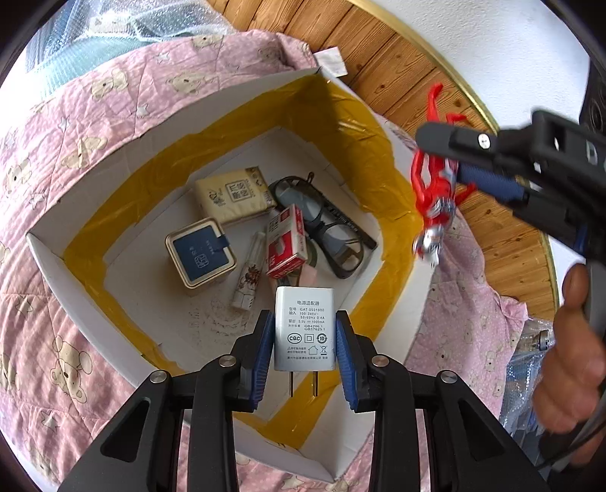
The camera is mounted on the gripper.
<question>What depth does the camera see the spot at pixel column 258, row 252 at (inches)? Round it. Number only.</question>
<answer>9</answer>
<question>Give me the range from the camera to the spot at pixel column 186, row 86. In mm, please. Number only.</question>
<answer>237</answer>
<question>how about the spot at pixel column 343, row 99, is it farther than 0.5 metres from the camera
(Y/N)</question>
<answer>N</answer>
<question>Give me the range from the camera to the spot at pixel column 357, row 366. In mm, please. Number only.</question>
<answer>77</answer>
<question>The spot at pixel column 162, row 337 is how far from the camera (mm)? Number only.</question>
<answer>175</answer>
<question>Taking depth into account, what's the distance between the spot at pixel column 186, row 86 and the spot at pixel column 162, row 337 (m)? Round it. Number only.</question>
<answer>0.33</answer>
